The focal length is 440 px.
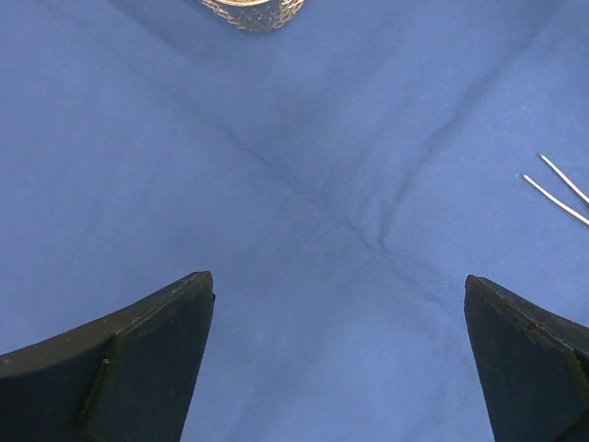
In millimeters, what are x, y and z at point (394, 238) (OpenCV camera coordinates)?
(61, 10, 261)

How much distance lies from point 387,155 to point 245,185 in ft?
0.281

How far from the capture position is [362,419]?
273 mm

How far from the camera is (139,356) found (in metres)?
0.101

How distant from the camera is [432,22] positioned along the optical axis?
248 millimetres

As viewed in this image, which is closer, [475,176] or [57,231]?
[475,176]

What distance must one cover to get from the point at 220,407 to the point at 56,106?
204 mm

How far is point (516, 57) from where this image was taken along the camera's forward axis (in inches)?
9.64

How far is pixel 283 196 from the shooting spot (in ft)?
0.869

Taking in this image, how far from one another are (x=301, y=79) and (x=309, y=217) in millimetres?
80

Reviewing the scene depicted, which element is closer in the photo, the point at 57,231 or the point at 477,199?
the point at 477,199

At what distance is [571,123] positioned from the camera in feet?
0.805

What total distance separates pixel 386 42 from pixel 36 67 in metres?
0.202

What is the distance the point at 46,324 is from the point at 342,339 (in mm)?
181

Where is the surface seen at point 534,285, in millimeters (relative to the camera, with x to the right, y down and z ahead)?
(147, 40, 256)

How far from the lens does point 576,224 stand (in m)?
0.250

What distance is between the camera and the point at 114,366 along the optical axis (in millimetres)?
90

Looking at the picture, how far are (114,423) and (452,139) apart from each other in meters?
0.225

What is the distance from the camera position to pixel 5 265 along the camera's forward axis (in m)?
0.284

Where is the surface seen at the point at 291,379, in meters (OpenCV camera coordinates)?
(-0.001, 0.099, 0.275)
